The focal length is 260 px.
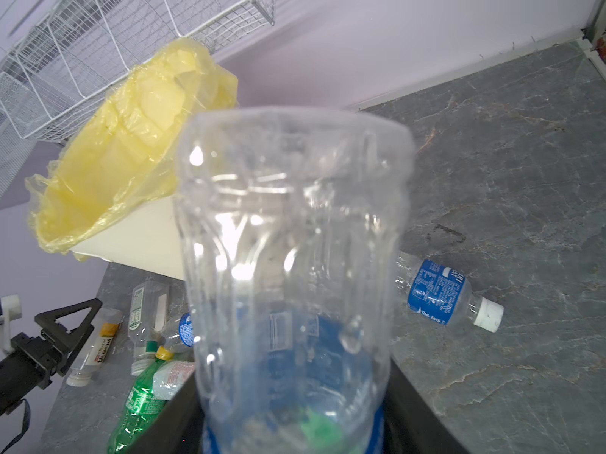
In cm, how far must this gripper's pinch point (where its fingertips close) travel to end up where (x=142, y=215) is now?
20.4

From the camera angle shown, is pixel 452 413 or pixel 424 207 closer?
pixel 452 413

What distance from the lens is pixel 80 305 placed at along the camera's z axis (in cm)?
40.9

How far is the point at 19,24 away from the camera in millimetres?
460

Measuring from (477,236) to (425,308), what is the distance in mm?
134

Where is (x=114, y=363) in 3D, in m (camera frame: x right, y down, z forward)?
(-0.424, 0.286, 0.569)

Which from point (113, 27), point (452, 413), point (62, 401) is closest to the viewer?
point (452, 413)

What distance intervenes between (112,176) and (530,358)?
0.60 metres

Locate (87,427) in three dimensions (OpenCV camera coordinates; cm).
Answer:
(-45.0, 39.0, 52.9)

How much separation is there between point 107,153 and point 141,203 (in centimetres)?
24.2

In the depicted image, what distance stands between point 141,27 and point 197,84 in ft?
1.23

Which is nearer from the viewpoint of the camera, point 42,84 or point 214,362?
point 214,362

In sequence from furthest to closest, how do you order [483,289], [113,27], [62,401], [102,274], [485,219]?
1. [102,274]
2. [62,401]
3. [113,27]
4. [485,219]
5. [483,289]

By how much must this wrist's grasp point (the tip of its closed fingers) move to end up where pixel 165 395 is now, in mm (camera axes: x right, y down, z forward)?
(-219, 208, 319)

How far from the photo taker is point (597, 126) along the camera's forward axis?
0.36 meters

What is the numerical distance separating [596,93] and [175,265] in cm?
62.0

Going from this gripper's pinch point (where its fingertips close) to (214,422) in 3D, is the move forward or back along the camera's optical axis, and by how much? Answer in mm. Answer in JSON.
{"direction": "back", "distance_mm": 28}

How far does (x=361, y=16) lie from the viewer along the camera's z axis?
1.450ft

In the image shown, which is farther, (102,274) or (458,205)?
(102,274)

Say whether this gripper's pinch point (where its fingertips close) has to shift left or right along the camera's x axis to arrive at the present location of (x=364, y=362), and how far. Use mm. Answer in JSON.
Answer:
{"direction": "right", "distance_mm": 21}

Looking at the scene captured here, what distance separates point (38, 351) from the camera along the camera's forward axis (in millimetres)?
356

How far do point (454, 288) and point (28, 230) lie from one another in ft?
3.12

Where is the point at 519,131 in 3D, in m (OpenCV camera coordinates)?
(0.329, -0.138, 0.396)

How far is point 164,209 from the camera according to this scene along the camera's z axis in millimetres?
239

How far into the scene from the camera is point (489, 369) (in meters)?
0.31

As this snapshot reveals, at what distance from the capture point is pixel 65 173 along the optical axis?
33.4 cm

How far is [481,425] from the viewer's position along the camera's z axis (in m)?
0.29
